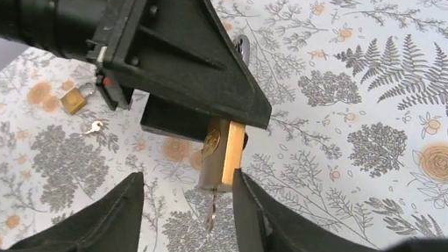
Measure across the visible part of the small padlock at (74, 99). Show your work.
Real size ≈ 5.7 cm
Endpoints: (65, 109), (91, 83)
Size in pixels = √((91 − 65)² + (109 − 83)²) = 37 px
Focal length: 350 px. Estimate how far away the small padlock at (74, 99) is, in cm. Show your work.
Distance from the camera = focal length × real size ÷ size in pixels = 350 × 5.7 ÷ 37 = 53.9 cm
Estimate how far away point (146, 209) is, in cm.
41.6
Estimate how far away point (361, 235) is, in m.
0.333
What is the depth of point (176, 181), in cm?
42.1
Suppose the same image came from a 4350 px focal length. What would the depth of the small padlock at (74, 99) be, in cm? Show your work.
Distance from the camera = focal length × real size ÷ size in pixels = 4350 × 5.7 ÷ 37 = 670.1 cm
